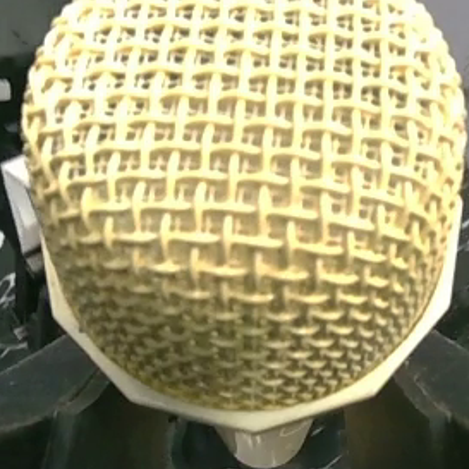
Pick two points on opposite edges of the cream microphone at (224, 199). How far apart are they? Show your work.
True size ≈ 4.6 cm
Edges: (42, 228), (463, 162)
Size in the image = sqrt((463 - 42)^2 + (228 - 162)^2) = 426 px
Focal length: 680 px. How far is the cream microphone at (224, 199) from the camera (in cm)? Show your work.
Distance = focal length * true size / size in the image = 680 * 4.6 / 426 = 7.3 cm
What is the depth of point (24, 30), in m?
0.274
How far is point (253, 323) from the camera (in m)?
0.067
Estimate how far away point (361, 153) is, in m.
0.068
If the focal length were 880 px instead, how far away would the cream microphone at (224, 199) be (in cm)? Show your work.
Distance = focal length * true size / size in the image = 880 * 4.6 / 426 = 9.5 cm
